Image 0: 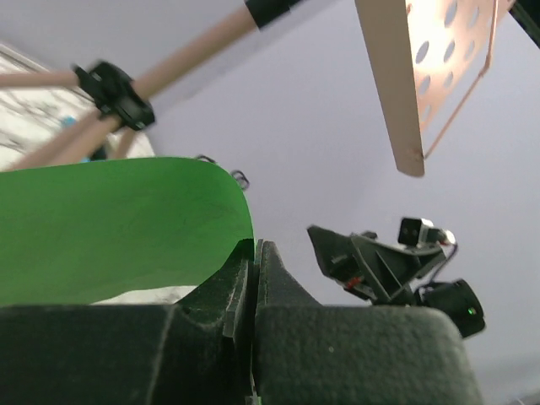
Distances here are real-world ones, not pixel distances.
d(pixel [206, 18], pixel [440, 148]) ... 617mm
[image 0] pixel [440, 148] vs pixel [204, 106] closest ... pixel [440, 148]
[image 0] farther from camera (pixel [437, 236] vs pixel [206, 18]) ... pixel [206, 18]
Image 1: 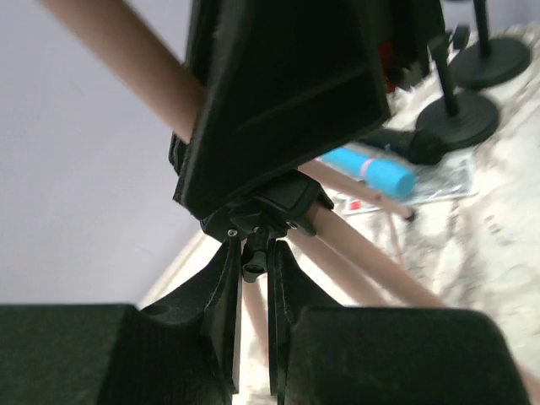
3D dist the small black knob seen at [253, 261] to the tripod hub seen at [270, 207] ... 23mm
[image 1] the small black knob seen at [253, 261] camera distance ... 132mm
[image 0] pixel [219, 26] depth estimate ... 267mm
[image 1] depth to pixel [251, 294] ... 200mm
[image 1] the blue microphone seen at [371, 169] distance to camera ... 456mm
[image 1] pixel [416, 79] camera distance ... 109mm
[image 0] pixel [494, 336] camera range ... 699mm
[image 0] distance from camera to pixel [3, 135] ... 497mm
